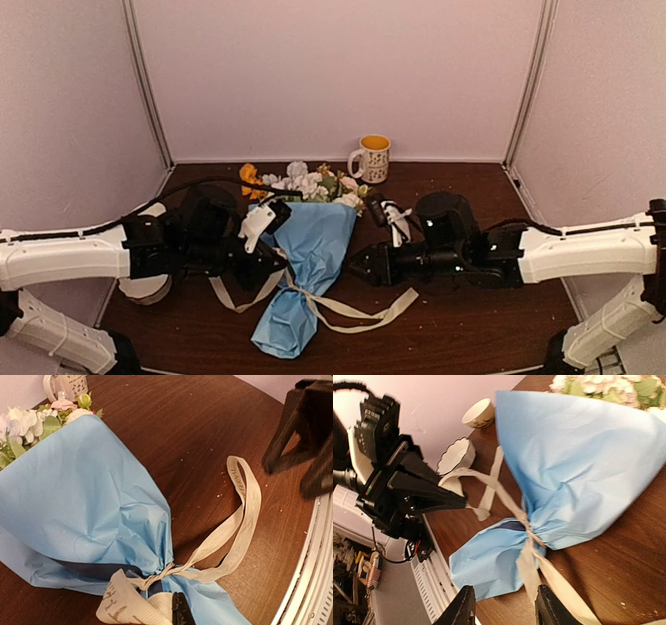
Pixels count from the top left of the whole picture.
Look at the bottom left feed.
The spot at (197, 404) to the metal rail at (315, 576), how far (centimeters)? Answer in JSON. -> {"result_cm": 45.1}
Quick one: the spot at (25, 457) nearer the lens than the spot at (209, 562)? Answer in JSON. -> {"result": true}
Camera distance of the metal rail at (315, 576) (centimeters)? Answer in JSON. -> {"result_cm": 24.2}
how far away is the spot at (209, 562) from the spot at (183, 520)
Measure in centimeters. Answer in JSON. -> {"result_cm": 7.3}
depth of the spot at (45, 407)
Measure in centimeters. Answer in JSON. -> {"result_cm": 29.2}
